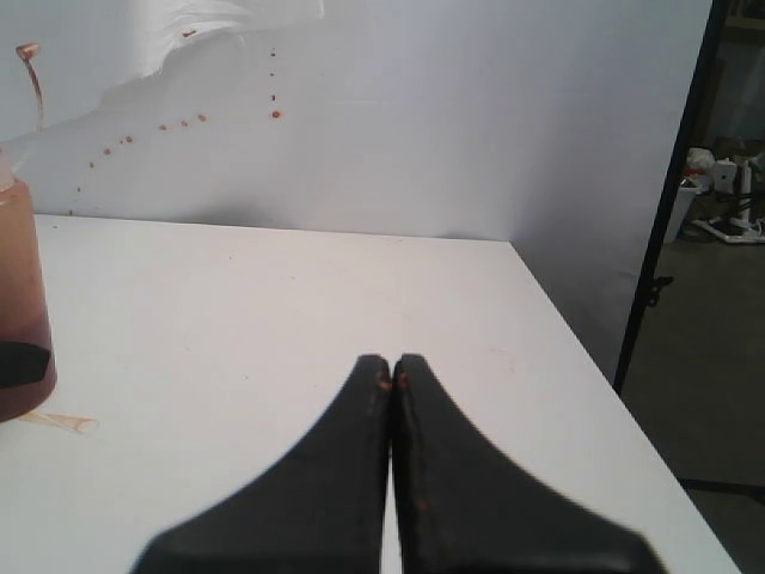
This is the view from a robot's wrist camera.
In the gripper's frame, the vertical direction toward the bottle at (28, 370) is down.
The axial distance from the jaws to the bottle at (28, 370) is 19.2 cm.
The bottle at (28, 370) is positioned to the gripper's left.
